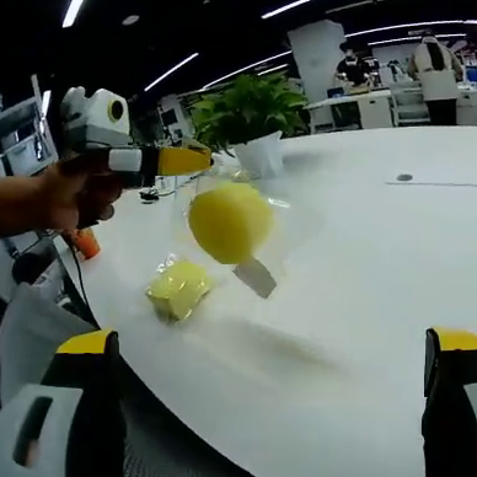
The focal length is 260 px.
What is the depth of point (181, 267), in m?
0.39
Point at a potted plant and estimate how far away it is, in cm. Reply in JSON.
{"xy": [247, 117], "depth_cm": 68.0}
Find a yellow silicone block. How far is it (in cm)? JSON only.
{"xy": [230, 218], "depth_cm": 21.7}
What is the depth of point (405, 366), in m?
0.19
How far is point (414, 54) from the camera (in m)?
1.85
